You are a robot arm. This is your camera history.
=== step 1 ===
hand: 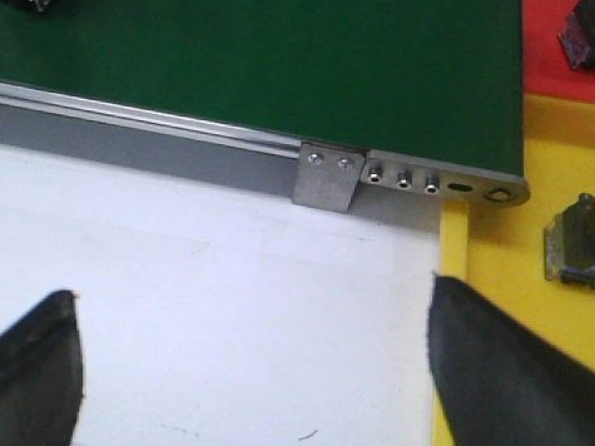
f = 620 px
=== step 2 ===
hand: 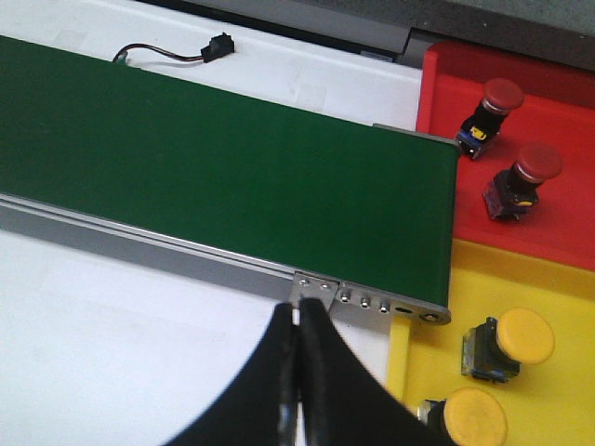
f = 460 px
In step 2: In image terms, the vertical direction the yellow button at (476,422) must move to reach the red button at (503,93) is up.
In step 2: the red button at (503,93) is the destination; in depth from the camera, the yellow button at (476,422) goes farther
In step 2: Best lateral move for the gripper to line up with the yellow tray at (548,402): right.
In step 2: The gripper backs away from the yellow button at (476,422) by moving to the left.
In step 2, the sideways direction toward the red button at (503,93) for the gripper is right.
